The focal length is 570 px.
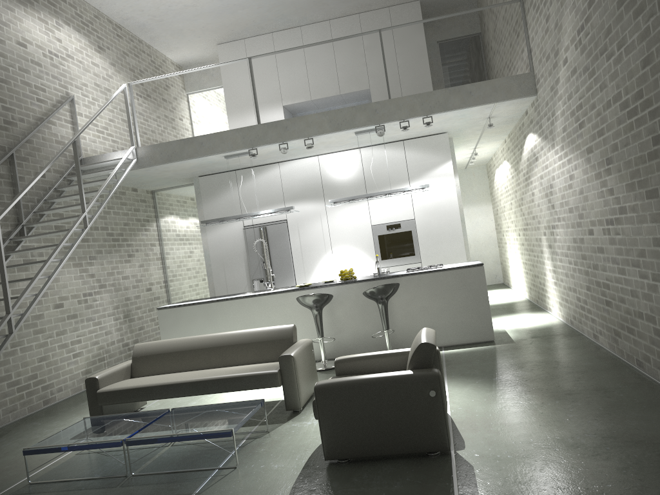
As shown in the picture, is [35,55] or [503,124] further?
[503,124]

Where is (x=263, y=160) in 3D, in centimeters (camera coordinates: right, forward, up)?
(-107, 918, 139)

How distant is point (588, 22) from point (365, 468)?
409 centimetres

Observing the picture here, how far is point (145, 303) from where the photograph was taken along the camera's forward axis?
977 centimetres

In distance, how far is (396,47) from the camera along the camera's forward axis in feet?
36.7

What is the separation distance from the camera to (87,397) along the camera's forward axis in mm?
5478

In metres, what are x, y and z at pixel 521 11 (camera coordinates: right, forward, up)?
(2.47, 7.37, 3.04)

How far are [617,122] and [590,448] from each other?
2584 millimetres

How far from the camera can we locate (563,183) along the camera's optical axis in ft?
21.7

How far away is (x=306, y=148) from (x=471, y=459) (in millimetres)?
5243

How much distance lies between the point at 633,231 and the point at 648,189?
530mm

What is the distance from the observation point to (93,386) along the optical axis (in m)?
5.46

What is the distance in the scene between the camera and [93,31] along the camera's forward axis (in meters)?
9.39

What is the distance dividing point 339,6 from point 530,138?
4871 millimetres

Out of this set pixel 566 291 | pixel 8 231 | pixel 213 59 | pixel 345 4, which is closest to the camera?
pixel 8 231

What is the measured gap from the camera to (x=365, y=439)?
3.69 metres

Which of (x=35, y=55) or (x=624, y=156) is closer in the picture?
(x=624, y=156)

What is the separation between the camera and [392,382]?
3.66 m

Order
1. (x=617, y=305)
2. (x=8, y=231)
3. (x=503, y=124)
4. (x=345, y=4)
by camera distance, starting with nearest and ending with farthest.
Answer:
(x=617, y=305)
(x=8, y=231)
(x=503, y=124)
(x=345, y=4)

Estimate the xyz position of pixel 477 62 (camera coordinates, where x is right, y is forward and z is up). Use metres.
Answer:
(3.03, 11.78, 3.80)

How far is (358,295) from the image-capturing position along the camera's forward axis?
7.35 metres

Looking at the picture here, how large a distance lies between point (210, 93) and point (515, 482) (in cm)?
1140

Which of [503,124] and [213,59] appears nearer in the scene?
[503,124]
